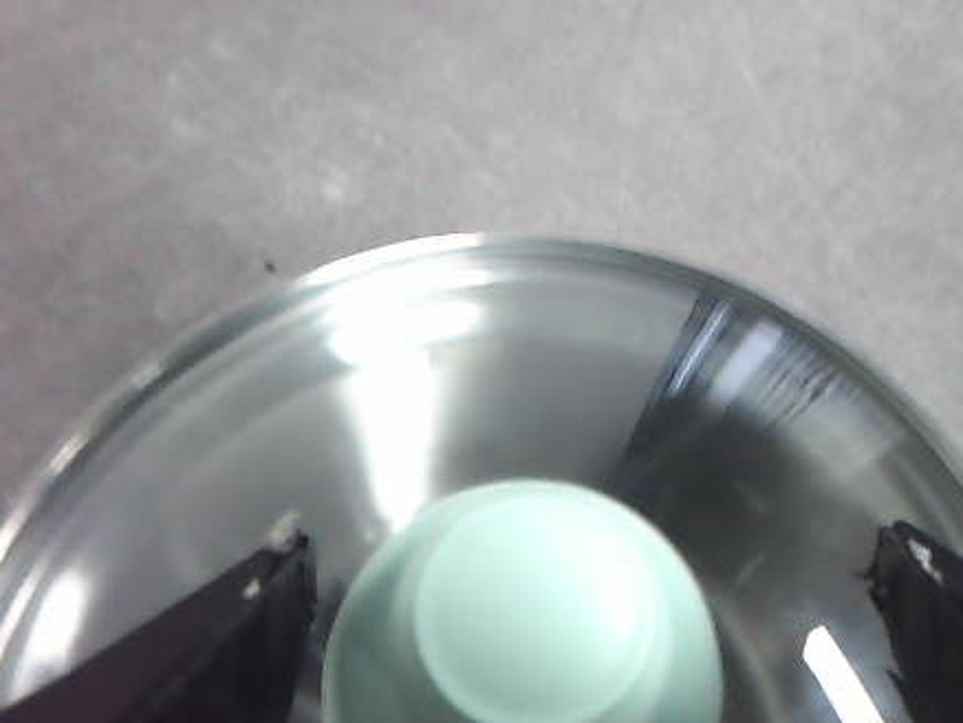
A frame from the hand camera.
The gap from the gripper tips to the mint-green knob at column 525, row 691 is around 2 centimetres.
